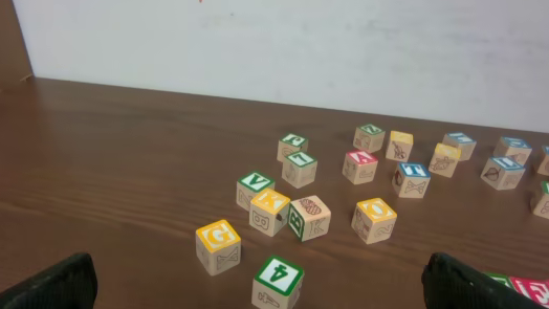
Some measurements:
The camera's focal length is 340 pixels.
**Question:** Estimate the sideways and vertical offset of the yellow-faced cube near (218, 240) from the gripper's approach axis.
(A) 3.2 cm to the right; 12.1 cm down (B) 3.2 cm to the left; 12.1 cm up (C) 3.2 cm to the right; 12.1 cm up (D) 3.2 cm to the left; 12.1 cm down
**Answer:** (D)

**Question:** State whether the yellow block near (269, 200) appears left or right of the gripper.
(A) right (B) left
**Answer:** (A)

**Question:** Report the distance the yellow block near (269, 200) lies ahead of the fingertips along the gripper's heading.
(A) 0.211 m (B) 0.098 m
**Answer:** (A)

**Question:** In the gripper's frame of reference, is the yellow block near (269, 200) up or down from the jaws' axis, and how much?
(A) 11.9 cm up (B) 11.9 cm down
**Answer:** (B)

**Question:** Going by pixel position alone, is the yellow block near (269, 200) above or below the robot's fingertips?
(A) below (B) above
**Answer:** (B)

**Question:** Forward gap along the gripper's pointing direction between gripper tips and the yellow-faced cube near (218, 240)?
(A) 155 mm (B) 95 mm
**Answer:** (A)

